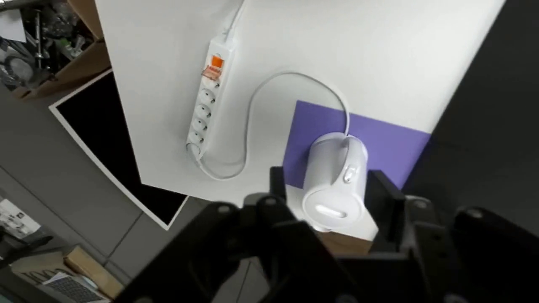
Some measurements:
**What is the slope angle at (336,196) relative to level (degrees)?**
3 deg

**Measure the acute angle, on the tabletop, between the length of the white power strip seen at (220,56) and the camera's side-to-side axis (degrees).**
69 deg

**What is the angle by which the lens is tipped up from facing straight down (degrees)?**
40 deg

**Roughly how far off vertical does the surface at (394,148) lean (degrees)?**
90 deg

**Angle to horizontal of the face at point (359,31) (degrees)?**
0 deg

